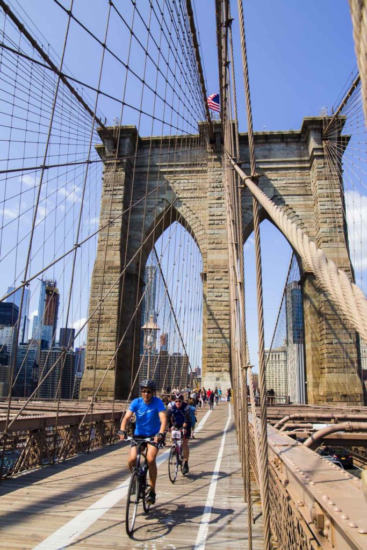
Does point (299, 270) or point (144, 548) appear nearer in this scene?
point (144, 548)

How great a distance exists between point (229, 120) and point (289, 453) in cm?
871

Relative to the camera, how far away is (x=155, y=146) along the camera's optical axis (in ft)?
64.1

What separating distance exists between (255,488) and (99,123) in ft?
42.4

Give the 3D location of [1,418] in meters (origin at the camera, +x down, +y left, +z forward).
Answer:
(1.68, 2.13, 5.27)

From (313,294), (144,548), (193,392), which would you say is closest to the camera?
(144,548)

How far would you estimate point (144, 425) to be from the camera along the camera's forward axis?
11.4ft

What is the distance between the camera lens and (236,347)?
5266 mm

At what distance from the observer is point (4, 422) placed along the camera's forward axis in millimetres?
4270

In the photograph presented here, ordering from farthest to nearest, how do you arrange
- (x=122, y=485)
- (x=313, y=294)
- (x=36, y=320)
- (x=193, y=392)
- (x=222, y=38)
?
(x=36, y=320) > (x=313, y=294) > (x=193, y=392) > (x=222, y=38) > (x=122, y=485)

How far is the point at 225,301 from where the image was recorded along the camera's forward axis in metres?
15.9

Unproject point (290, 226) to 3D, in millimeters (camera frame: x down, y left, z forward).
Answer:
(-165, -367, 1536)

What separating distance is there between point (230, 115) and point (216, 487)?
594cm

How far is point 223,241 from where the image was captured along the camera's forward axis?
16.5 meters

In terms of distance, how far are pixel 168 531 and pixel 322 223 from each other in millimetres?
14452

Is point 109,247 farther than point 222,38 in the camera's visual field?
Yes

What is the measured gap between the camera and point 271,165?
17.8 meters

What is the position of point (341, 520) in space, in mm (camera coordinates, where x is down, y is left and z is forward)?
(616, -396, 1122)

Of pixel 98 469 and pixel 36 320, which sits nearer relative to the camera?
pixel 98 469

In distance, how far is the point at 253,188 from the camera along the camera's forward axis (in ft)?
7.64

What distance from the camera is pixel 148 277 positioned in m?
25.2

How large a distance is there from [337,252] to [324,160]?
11.9 feet

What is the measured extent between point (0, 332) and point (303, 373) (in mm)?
14787
